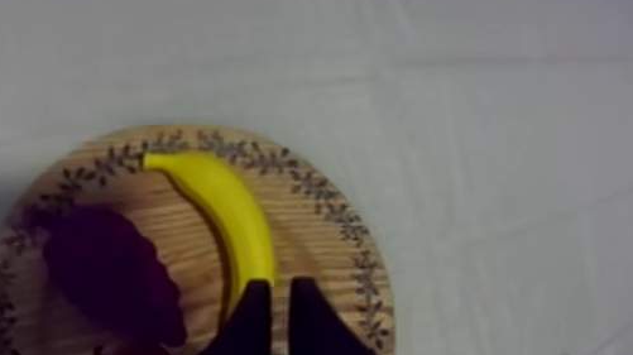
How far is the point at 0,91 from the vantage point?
324mm

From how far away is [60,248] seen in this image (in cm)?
27.7

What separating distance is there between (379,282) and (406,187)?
0.298ft

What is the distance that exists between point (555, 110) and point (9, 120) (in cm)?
57.4

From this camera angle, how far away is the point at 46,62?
1.125 feet

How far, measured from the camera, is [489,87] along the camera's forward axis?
50.7cm

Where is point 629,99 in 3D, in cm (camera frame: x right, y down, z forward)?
(47.5, -12.3, 62.2)

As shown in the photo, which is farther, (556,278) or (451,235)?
(556,278)

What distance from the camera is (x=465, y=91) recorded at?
0.492m

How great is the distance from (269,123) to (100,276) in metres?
0.189

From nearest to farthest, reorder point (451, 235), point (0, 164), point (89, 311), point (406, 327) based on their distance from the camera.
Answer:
1. point (89, 311)
2. point (0, 164)
3. point (406, 327)
4. point (451, 235)

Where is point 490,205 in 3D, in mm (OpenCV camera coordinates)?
(175, 26, 469)

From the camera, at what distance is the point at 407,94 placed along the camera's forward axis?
0.463m

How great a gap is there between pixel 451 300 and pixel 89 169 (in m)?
0.328

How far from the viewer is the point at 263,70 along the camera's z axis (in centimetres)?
41.4

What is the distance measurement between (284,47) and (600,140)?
432 millimetres

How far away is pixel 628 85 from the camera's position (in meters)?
0.630

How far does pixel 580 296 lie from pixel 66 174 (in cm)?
53.1

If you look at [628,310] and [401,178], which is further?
[628,310]

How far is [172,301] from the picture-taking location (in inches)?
12.14

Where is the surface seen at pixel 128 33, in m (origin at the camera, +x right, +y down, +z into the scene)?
(-0.155, -0.123, 0.375)

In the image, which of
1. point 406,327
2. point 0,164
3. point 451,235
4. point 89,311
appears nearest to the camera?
point 89,311

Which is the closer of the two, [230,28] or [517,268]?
[230,28]
